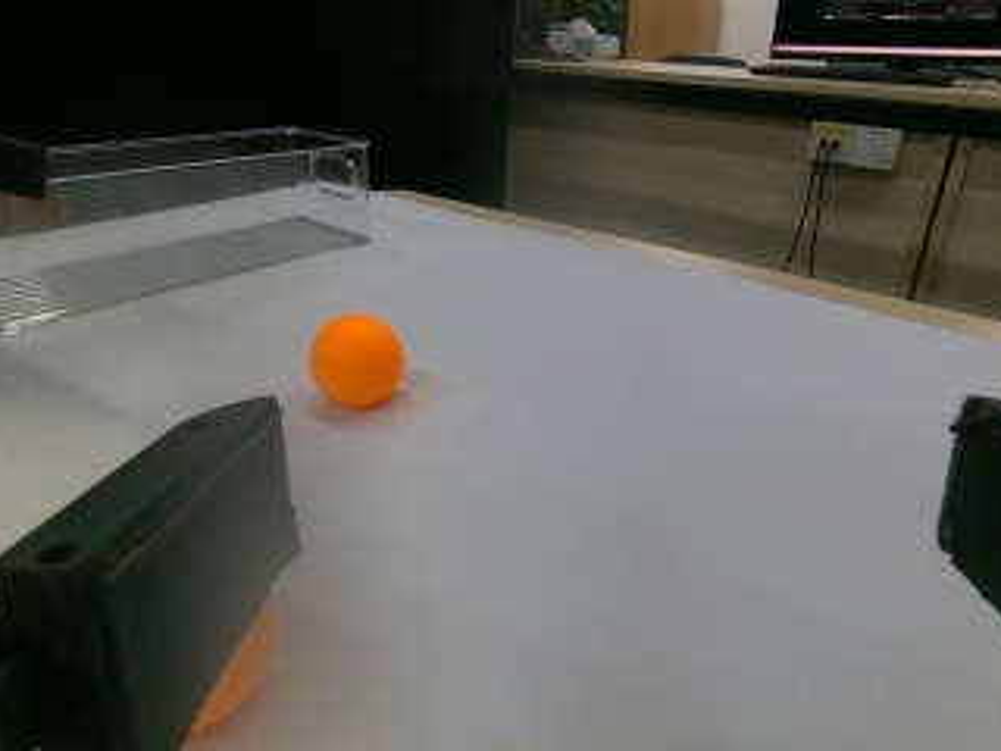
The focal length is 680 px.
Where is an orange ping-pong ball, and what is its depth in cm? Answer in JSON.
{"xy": [358, 352], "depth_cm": 27.8}
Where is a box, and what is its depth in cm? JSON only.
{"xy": [164, 214], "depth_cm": 38.8}
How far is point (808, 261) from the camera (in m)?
1.546
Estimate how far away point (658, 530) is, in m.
0.230
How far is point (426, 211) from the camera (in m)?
0.584
